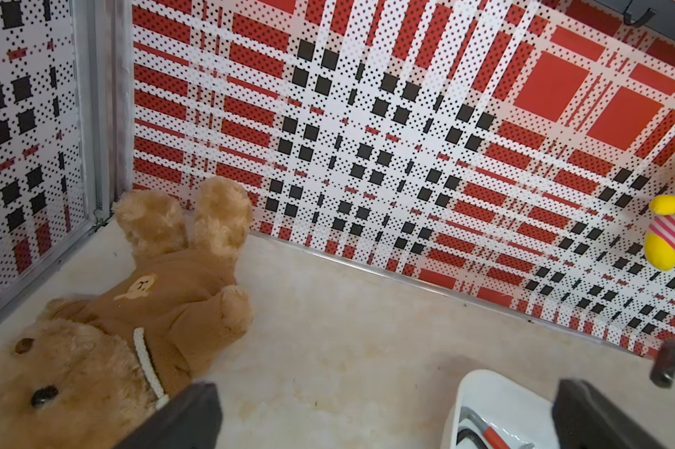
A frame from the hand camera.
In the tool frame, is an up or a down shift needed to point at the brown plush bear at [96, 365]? down
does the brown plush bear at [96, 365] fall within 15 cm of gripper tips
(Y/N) N
